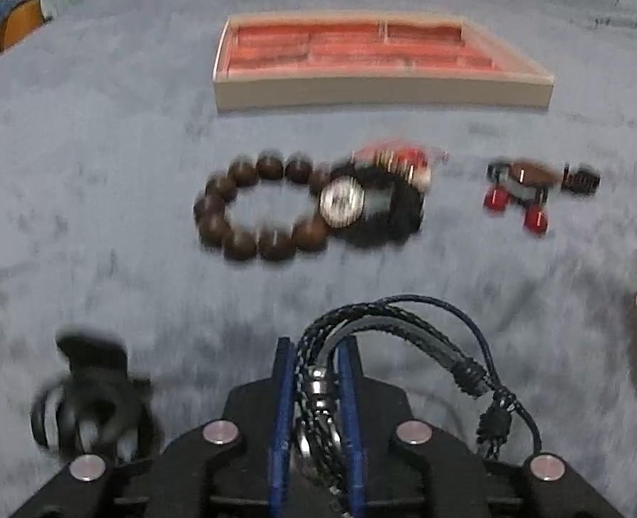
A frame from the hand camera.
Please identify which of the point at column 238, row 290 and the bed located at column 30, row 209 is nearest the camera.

the point at column 238, row 290

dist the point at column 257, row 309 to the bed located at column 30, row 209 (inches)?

My estimate is 7.5 inches.

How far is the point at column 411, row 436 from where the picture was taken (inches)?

It's roughly 3.0 inches from the lens.

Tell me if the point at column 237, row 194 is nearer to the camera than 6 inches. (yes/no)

No

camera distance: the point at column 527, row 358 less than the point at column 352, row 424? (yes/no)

No

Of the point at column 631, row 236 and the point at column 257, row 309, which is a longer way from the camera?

It would be the point at column 631, row 236.

